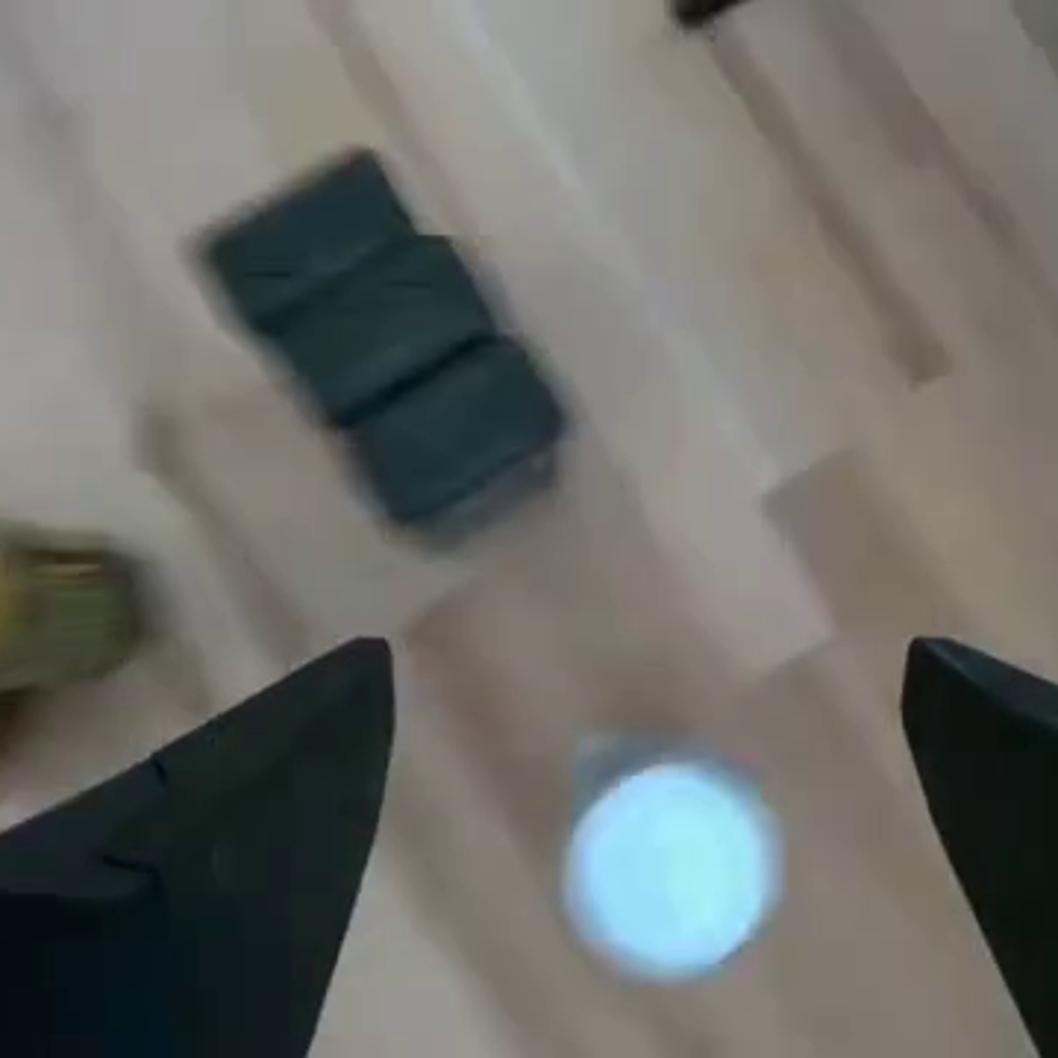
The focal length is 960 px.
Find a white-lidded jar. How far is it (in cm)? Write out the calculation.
Position in the image: (668, 862)
Edges: (562, 858), (783, 858)
Size in pixels = 783 - 562 = 221 px
Actual size ~ 4.9 cm
Distance from the camera = focal length * actual size / size in pixels = 960 * 4.9 / 221 = 21.3 cm
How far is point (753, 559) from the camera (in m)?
0.327
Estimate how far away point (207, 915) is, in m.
0.064
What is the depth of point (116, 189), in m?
0.334
